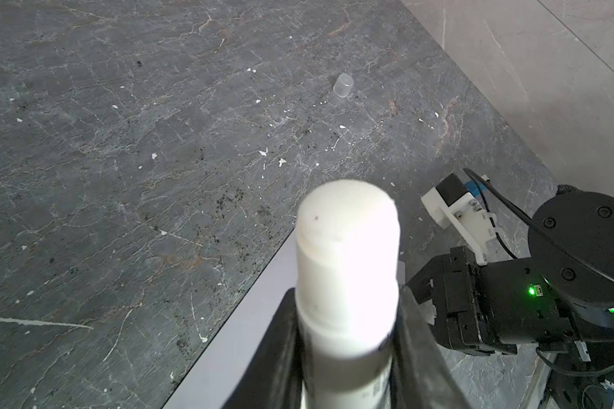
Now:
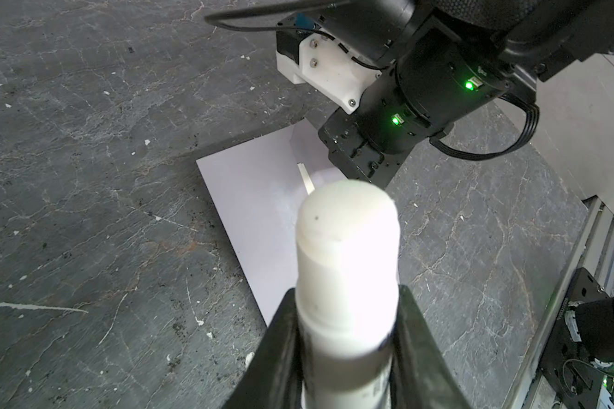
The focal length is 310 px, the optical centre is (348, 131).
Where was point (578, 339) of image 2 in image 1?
[587, 358]
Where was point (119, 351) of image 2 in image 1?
[123, 369]
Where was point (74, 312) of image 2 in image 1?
[79, 328]
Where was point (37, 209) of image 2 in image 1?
[45, 224]
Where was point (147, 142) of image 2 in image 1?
[154, 156]
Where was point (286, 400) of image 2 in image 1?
on the gripper
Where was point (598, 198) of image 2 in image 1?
hidden
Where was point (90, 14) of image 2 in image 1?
[101, 28]
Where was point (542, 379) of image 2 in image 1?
[550, 400]
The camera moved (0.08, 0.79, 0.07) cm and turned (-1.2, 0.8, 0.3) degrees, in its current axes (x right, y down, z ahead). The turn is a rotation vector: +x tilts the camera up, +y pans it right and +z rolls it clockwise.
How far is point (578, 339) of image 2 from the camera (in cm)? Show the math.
Same point in image 1: (587, 358)
Lens distortion: small, but non-square pixels can throw off triangulation
Depth by eye ≈ 40.1 cm
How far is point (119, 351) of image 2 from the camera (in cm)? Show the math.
Same point in image 1: (123, 369)
Lens distortion: small, but non-square pixels can throw off triangulation
Depth by eye ≈ 22.8 cm
